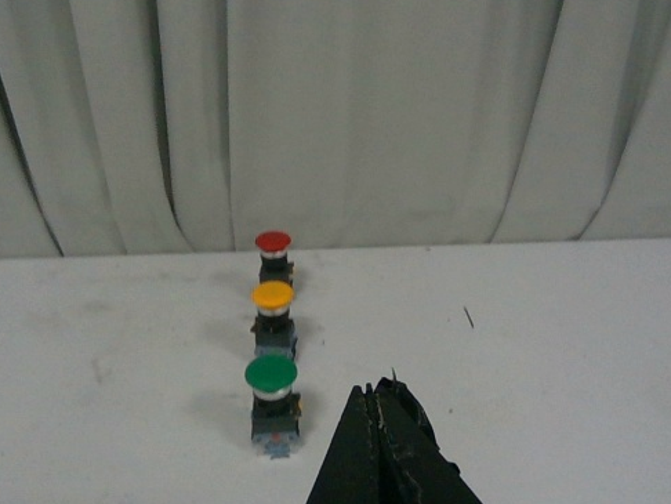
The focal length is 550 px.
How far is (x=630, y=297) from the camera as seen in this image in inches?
24.29

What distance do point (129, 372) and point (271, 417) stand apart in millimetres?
180

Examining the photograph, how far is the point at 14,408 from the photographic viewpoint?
45.7 cm

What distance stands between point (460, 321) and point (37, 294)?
479 millimetres

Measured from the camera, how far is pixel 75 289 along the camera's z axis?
2.062 ft

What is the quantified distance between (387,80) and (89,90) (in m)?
0.313

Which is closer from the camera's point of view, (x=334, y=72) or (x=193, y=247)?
(x=334, y=72)

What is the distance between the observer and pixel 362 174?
653mm

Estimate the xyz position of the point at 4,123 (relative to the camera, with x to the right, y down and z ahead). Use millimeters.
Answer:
(-367, -143, 591)

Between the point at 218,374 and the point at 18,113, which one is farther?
the point at 18,113

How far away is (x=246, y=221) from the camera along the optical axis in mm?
679

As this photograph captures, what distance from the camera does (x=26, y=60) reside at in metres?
0.551

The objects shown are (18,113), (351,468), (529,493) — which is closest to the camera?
(351,468)

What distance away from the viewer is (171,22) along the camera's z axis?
1.767 ft

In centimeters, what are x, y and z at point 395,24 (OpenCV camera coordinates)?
(5.9, -22.8, 56.2)

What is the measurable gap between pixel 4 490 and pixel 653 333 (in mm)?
595

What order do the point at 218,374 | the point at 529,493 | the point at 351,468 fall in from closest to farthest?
the point at 351,468, the point at 529,493, the point at 218,374

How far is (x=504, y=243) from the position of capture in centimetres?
72.7

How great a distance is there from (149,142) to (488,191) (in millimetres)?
398

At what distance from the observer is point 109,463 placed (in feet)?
1.337

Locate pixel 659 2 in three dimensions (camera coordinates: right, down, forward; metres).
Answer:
(0.322, -0.249, 0.574)

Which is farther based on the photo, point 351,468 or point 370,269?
point 370,269

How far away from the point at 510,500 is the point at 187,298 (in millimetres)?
386
